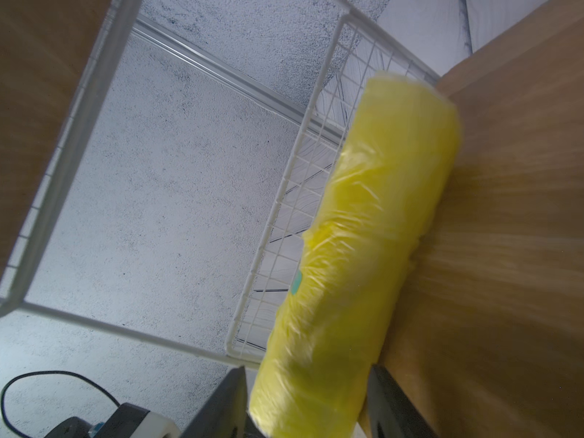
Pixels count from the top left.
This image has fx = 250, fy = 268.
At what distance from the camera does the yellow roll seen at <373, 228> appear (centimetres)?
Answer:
The yellow roll seen at <373, 228> sits about 9.7 centimetres away.
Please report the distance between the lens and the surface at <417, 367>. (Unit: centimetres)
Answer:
9.5 centimetres or so.
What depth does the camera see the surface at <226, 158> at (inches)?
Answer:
The surface at <226, 158> sits about 23.7 inches away.
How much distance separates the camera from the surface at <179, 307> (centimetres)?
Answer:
59.5 centimetres.
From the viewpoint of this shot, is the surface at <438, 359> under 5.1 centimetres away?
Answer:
No
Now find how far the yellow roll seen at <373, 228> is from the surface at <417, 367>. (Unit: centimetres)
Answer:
Somewhere around 5.7 centimetres.
